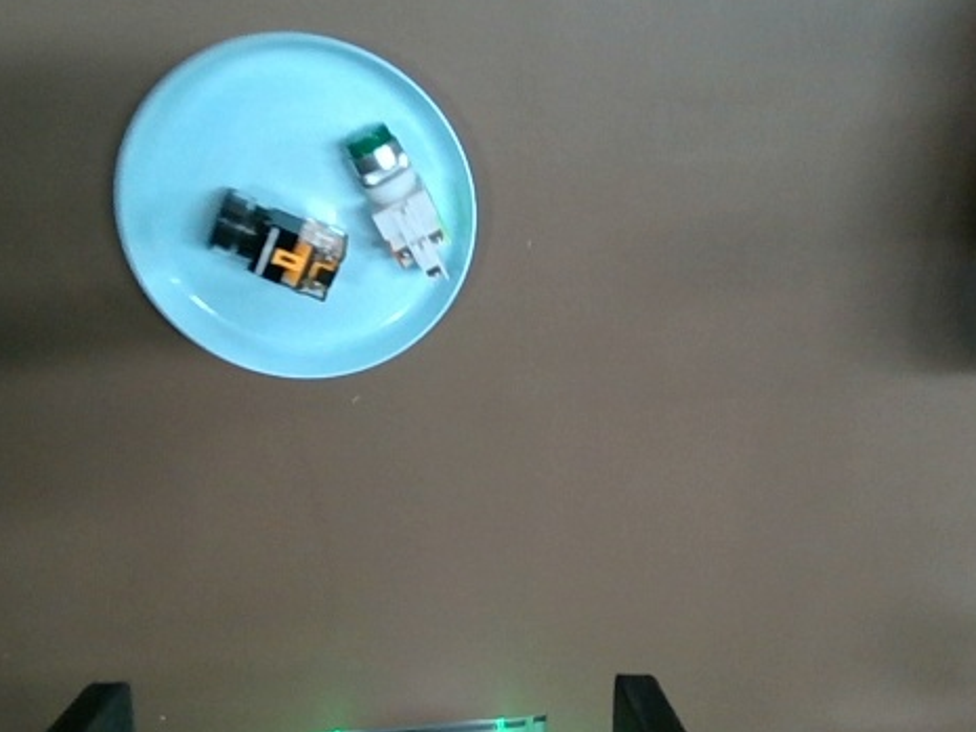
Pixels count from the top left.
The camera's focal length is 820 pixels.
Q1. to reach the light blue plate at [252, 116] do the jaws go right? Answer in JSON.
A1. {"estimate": false}

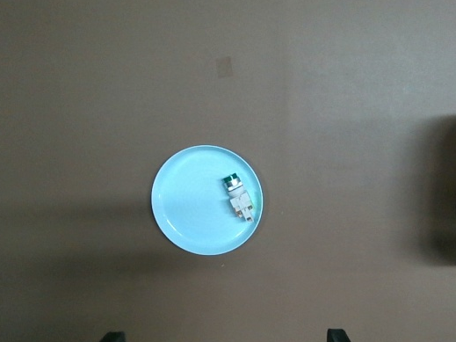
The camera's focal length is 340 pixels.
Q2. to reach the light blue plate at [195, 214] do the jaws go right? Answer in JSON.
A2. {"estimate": false}

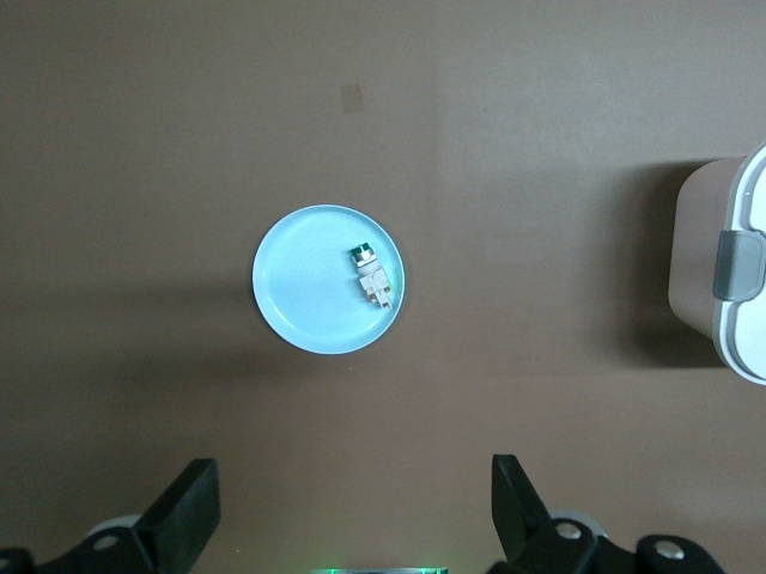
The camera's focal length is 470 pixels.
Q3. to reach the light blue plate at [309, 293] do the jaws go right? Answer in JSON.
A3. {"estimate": false}

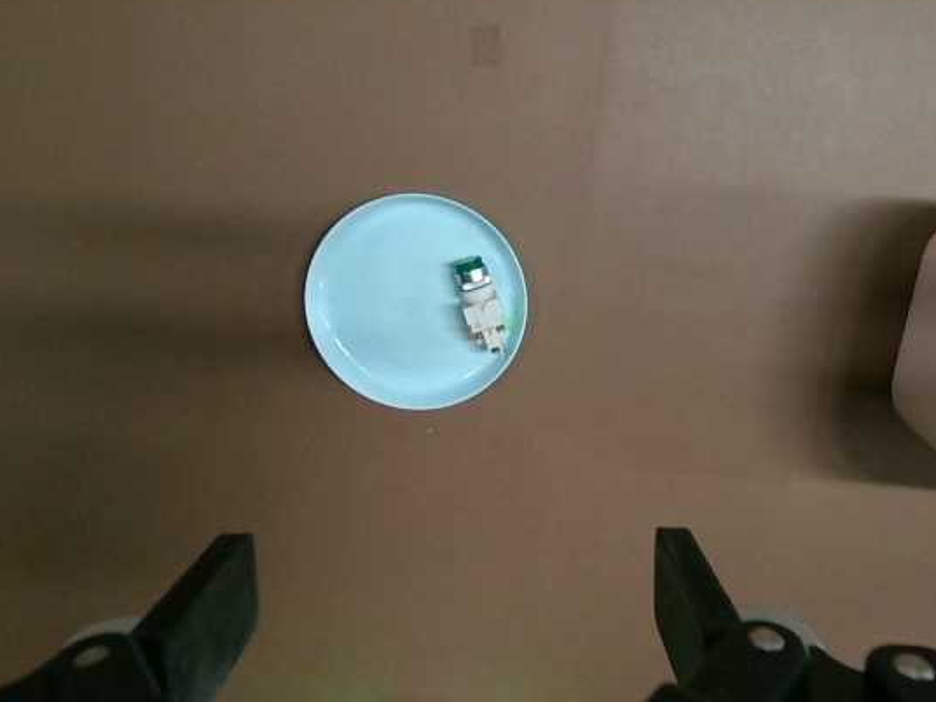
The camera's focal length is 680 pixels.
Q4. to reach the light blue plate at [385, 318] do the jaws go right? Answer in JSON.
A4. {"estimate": false}

